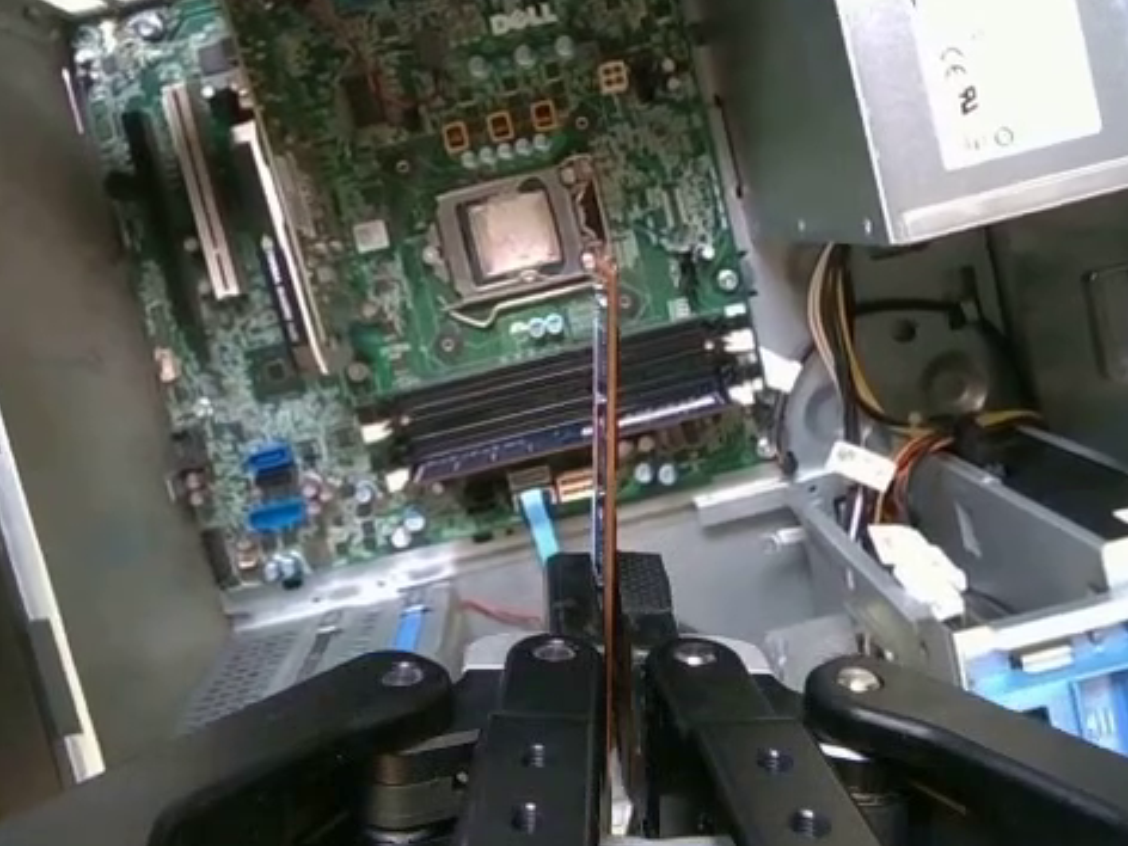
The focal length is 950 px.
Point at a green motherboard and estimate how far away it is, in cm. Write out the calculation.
Location: (438, 123)
Opposite edges: (138, 294), (712, 156)
Span in pixels = √((712 - 138)² + (294 - 156)²) = 590 px
Real span ≈ 24.1 cm
Distance from the camera = focal length × real span / span in pixels = 950 × 24.1 / 590 = 38.8 cm
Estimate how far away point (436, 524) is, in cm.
39.6
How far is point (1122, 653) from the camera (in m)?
0.248
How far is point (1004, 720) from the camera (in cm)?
9.7
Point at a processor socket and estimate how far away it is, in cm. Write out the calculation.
Location: (517, 235)
Opposite edges: (443, 251), (601, 212)
Span in pixels = √((601 - 443)² + (251 - 212)²) = 163 px
Real span ≈ 6.6 cm
Distance from the camera = focal length × real span / span in pixels = 950 × 6.6 / 163 = 38.5 cm
